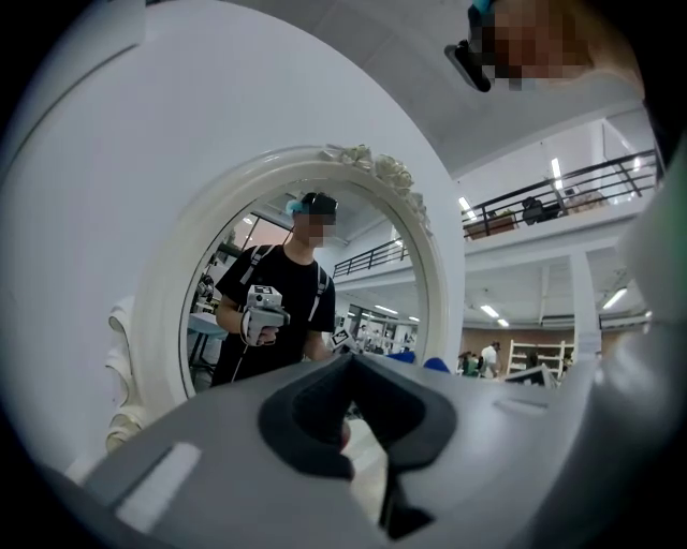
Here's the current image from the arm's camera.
Is point (254,383) or is point (428,271) the farther one from the camera?
Point (428,271).
Distance from point (490,245) to point (234,148)?
271.2 centimeters.
From where this photo was taken, how far away is point (426,157)?
55.6 centimeters.
How far are point (426,157) and point (428,271) from each other?
54.5 centimeters.
Using depth, how far is point (377,197) from point (451,142)?
404.3 centimeters.
